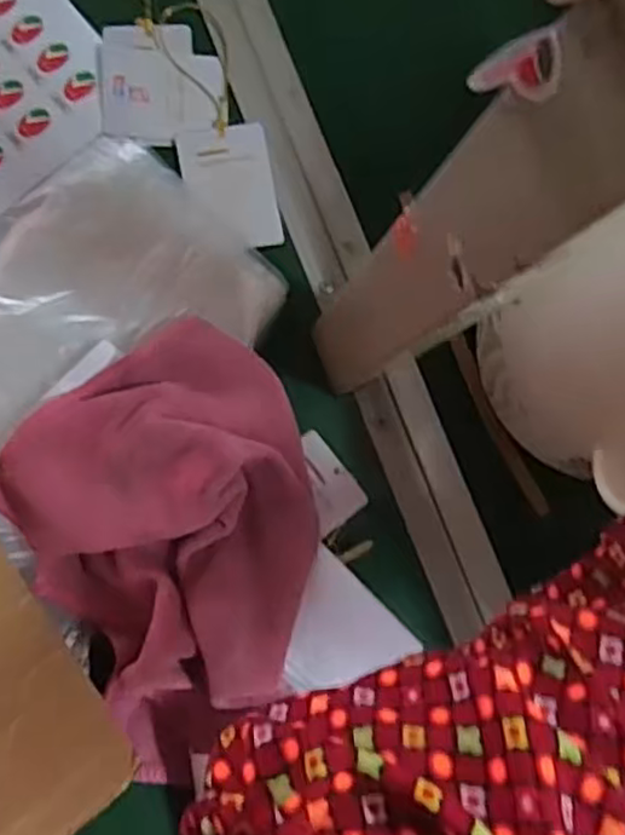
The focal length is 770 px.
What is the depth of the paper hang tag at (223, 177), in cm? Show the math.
Endpoints: (232, 125), (255, 248)
Real span ≈ 7.2 cm
Apparent span = √((255 - 232)² + (248 - 125)²) = 125 px
Depth = focal length × real span / apparent span = 770 × 7.2 / 125 = 44.4 cm
